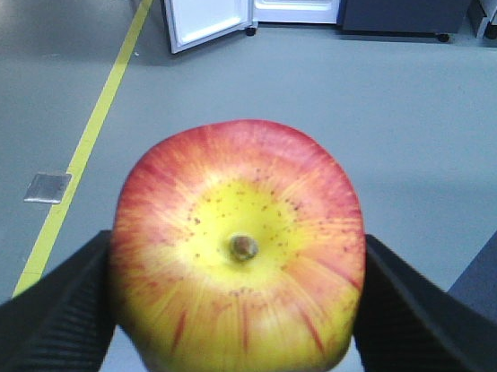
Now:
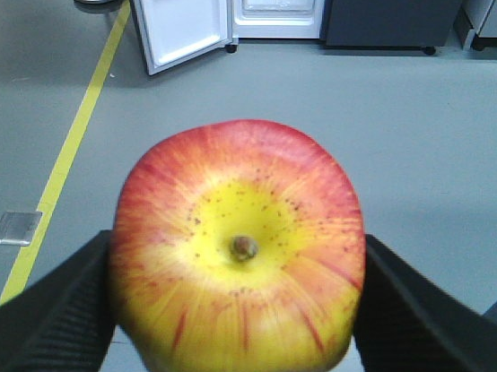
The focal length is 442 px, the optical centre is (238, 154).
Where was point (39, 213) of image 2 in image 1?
[69, 176]
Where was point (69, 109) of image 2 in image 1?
[96, 84]
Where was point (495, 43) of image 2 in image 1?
out of view
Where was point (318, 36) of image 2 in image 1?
[335, 21]
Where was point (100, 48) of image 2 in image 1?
[126, 29]
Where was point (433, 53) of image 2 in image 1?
[447, 40]
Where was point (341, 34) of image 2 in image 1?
[357, 20]
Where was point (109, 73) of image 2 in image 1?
[134, 52]
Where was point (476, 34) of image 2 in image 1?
[489, 22]
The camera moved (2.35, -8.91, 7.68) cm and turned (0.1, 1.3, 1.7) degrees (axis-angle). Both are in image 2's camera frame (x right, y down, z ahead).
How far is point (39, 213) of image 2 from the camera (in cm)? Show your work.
In image 1: (69, 176)
Lens distortion: small
Corrected for the turn = (69, 176) rotated by (-0.1, -1.3, -1.7) degrees = (58, 182)
Disparity in y = 182 - 213 = -31 px
Pixels from centre = 182 - 154 = 28 px
Depth = (focal length × move down - pixels from centre × move ahead) / disparity = (442 × (-8.91) - 28 × 7.68) / (-31) = (-3938.22 - 215.04) / (-31) = -4153.26 / (-31) = 134.0 cm
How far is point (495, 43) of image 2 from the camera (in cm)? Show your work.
In image 1: out of view, so can't triangulate
Depth by eye ≈ 181.1 cm
